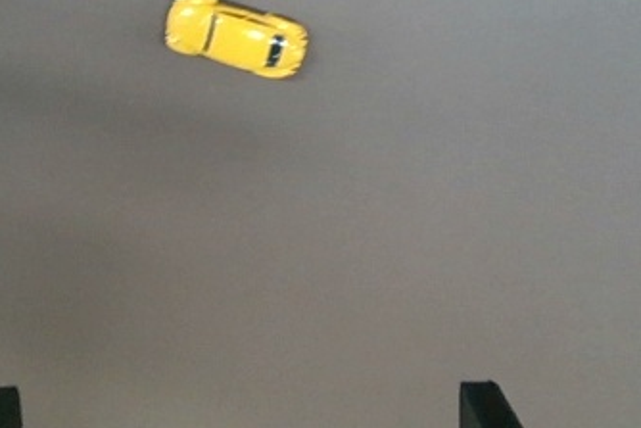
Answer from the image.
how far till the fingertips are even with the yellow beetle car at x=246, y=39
15.1 in
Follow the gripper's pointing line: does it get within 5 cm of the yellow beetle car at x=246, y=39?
no
